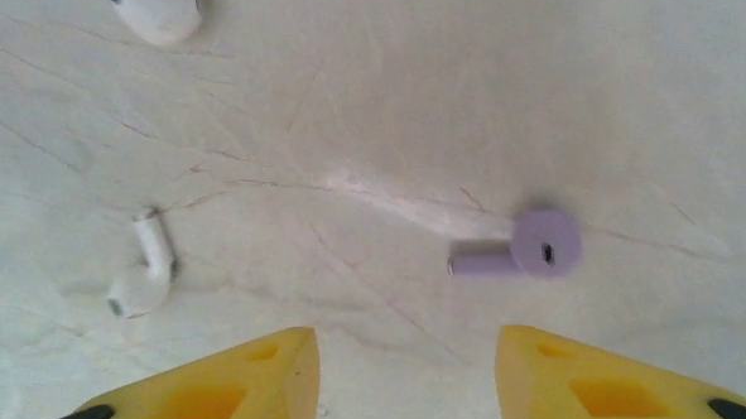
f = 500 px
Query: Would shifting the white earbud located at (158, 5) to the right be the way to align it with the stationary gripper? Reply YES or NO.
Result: YES
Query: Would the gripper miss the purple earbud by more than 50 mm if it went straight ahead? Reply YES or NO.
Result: NO
